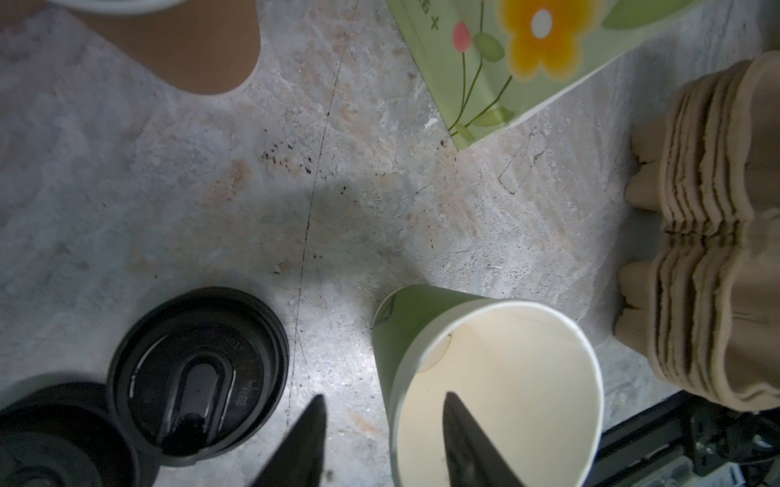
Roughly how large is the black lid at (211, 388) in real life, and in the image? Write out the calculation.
Real size ≈ 8.6 cm
Opposite edges: (152, 311), (248, 436)
Size in the image = sqrt((248 - 152)^2 + (436 - 311)^2) = 158 px
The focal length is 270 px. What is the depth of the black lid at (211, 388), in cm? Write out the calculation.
Depth = focal length * real size / size in the image = 270 * 8.6 / 158 = 14.7 cm
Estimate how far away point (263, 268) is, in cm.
18.0
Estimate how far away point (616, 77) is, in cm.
23.5
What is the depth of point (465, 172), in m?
0.209
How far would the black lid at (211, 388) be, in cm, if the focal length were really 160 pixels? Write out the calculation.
Depth = focal length * real size / size in the image = 160 * 8.6 / 158 = 8.7 cm
